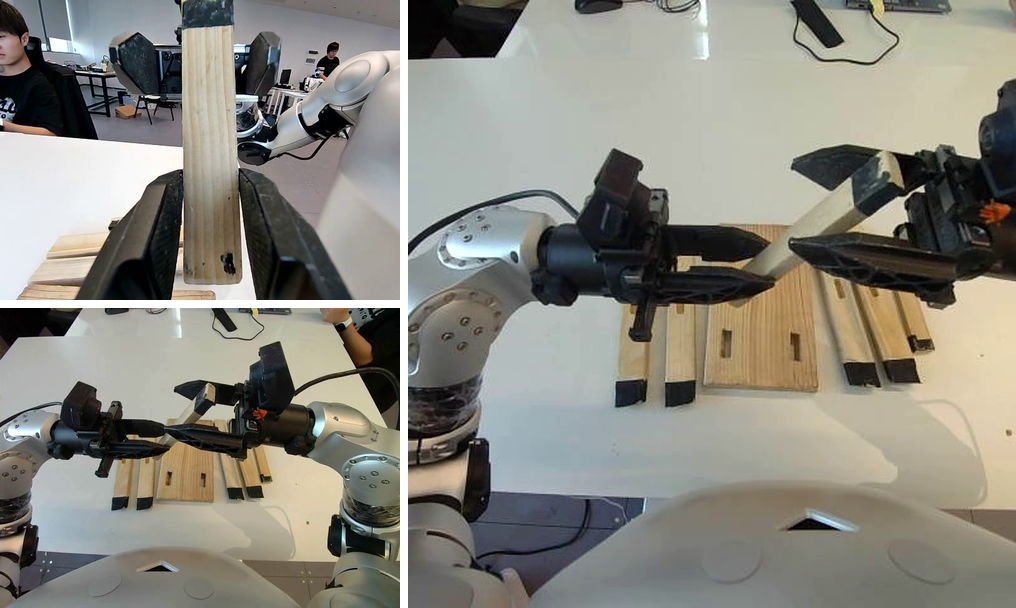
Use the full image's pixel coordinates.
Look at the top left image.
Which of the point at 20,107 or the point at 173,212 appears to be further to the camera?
the point at 20,107

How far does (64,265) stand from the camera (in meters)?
0.260

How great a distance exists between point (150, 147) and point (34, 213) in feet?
1.222

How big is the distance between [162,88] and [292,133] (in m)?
0.273

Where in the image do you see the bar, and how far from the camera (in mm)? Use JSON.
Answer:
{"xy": [209, 155], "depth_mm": 93}

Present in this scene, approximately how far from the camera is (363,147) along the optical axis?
0.256m

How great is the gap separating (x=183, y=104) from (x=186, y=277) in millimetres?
86

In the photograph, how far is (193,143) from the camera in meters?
0.095

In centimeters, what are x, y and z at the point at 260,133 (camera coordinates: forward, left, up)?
(35.1, -10.2, 5.1)

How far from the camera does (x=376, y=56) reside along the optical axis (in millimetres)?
252

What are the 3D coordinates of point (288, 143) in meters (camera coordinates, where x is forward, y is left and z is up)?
(0.358, -0.156, 0.035)

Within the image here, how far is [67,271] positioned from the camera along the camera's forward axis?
25.6 centimetres

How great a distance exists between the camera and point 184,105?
0.322 feet

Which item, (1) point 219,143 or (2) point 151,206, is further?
(1) point 219,143

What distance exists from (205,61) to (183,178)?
6.3cm

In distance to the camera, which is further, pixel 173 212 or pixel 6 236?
pixel 6 236

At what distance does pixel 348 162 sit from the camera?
276 millimetres

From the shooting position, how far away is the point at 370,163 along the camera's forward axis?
0.251 metres
